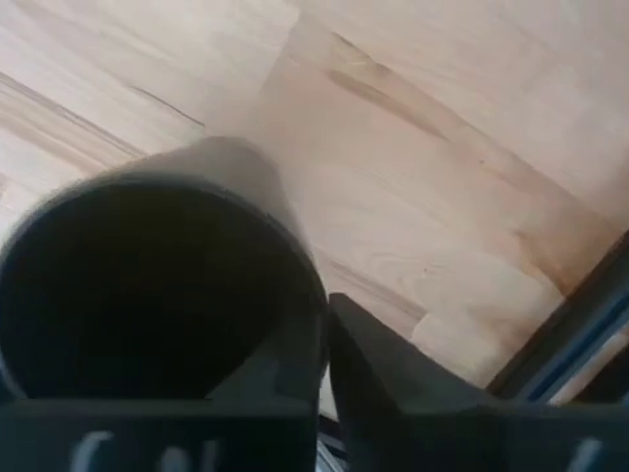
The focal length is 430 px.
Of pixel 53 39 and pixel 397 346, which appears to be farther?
pixel 53 39

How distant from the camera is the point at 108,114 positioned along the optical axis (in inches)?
7.57

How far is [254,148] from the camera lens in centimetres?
20.5

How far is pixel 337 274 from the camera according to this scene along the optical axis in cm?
23.4

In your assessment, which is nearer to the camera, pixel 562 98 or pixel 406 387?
pixel 406 387

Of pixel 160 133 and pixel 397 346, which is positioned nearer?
pixel 397 346

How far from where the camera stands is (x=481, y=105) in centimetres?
21.0

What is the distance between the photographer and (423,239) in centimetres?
23.2

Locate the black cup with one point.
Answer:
(151,302)

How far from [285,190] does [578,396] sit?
8.65 inches

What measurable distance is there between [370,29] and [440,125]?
56 mm

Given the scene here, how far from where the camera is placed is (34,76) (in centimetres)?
18.3

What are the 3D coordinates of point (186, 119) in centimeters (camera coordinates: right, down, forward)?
(-6.0, -5.5, 19.7)

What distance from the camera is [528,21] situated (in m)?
0.199

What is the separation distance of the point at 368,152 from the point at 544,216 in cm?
10.4

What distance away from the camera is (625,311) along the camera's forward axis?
0.781 ft

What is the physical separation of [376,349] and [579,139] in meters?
0.202

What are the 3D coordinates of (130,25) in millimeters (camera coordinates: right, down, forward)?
(-81, -92, 181)
